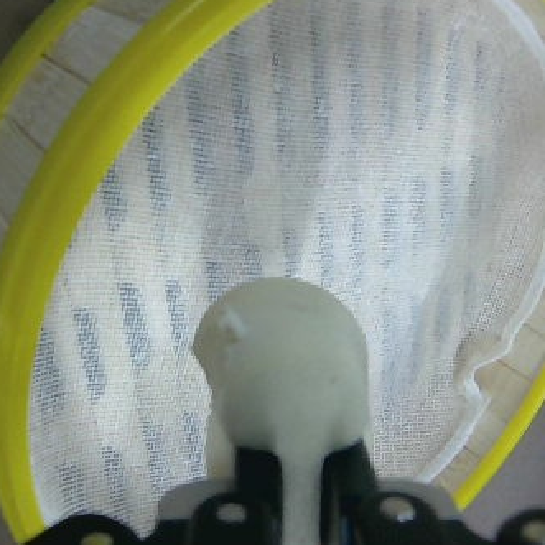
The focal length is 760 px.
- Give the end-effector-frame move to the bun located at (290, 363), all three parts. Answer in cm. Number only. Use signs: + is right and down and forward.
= [-0.1, -2.3, -1.1]
